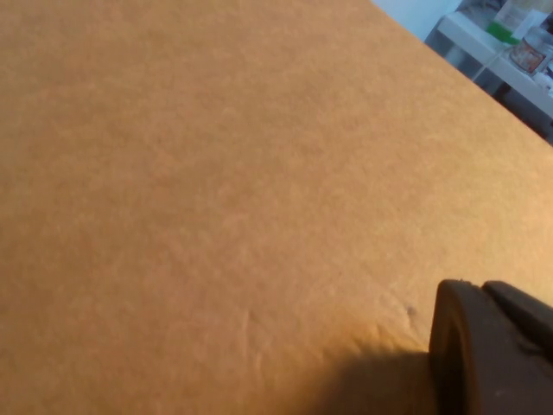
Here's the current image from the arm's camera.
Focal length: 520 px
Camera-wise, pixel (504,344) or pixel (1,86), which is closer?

pixel (504,344)

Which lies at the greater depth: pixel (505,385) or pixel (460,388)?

pixel (460,388)

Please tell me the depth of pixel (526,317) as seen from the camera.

approximately 0.099 metres

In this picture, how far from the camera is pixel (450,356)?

approximately 0.104 metres

